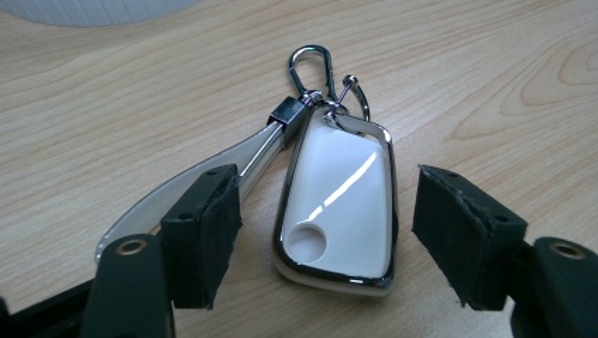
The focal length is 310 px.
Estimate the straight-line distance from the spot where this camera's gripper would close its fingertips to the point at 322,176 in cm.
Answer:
0.6

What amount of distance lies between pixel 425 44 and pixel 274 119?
10.3 centimetres

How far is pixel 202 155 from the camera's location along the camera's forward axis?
0.425 ft

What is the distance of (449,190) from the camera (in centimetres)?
8.0

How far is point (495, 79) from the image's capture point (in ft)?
0.520

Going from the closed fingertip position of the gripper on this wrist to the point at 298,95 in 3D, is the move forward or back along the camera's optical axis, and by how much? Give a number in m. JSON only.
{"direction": "forward", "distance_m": 0.034}

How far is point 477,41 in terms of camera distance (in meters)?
0.173

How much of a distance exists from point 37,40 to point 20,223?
107mm

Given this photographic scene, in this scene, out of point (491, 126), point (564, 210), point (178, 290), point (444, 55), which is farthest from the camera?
point (444, 55)

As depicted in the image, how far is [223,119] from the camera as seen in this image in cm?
13.9

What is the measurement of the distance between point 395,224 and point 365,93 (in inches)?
3.08

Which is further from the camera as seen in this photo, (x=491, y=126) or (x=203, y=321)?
(x=491, y=126)

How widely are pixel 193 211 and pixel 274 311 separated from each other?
2.04 inches

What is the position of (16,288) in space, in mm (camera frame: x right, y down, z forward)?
(-94, 40, 101)

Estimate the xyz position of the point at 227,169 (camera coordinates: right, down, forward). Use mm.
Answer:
(-21, 0, 90)

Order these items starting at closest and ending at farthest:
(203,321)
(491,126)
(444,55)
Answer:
(203,321), (491,126), (444,55)

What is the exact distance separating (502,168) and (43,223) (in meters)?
0.185

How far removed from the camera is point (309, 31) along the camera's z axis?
17.2 cm

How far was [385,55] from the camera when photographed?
0.164 meters

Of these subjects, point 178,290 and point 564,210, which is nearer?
point 178,290

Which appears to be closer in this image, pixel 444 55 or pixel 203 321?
pixel 203 321

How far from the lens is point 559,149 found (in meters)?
0.138

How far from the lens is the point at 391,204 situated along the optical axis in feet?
0.305

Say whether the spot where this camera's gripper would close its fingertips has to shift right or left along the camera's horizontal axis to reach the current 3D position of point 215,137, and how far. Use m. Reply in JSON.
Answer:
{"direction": "left", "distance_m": 0.046}

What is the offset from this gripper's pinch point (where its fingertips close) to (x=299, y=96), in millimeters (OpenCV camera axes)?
(-9, -40, 25)

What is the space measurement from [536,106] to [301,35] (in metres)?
0.126

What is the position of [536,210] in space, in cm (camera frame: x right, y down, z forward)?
(9.6, 1.7, 12.2)
